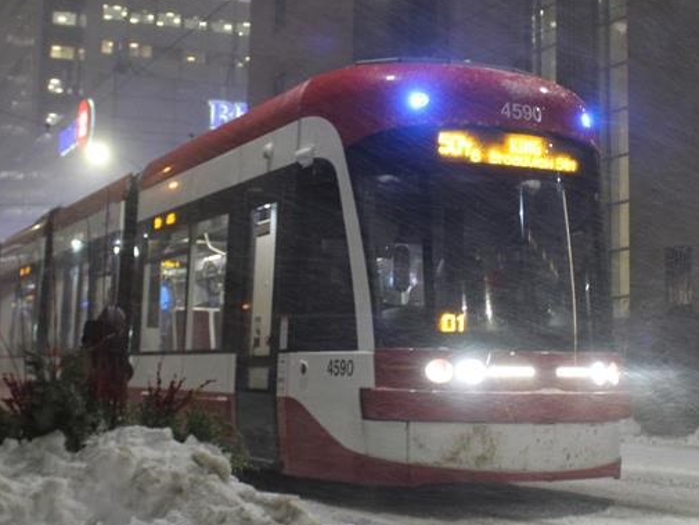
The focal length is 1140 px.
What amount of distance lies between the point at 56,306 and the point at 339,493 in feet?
28.3

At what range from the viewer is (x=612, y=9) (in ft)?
88.1

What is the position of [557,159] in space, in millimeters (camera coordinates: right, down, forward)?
(1797, -887, 9833)

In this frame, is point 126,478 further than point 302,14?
No

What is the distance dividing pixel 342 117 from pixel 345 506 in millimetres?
3340

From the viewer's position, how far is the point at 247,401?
10.5m

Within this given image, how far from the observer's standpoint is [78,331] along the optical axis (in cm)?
1666

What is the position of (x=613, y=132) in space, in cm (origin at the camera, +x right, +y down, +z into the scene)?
(615, -303, 2641)

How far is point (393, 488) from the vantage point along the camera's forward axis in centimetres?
1136

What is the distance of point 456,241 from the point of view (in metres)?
9.14

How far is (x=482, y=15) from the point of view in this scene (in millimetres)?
31377

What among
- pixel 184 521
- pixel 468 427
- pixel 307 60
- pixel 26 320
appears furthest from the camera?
pixel 307 60

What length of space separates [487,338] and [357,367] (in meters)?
1.05

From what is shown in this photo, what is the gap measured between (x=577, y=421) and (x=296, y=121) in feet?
11.7

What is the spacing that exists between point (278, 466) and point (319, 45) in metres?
33.1

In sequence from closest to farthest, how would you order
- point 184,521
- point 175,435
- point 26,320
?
point 184,521 → point 175,435 → point 26,320

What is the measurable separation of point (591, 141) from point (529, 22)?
2024 cm

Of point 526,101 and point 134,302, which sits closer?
point 526,101

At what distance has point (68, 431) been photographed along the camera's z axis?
6.22 m

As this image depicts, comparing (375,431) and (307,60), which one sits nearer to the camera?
(375,431)

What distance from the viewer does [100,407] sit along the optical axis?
643 cm

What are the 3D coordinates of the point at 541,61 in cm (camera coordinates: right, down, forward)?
(496, -518, 2923)

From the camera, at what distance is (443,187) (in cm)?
928
